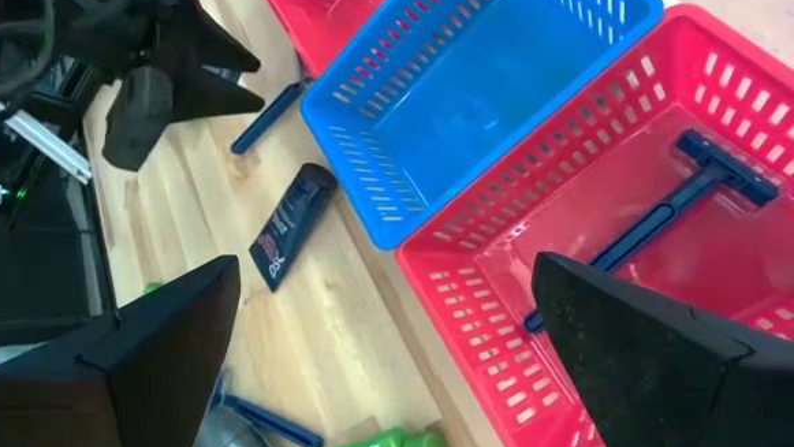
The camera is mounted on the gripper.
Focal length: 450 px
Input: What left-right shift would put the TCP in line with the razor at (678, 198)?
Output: Right 12.6 centimeters.
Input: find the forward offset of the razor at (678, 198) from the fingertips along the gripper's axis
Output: Roughly 7.8 centimeters.
